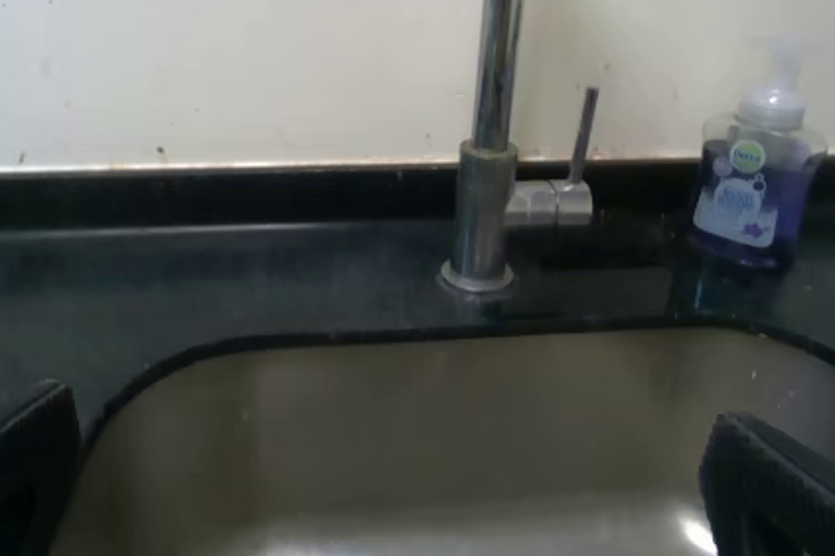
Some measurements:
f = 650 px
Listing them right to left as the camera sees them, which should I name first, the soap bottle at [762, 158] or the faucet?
The soap bottle
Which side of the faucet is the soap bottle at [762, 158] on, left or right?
Right
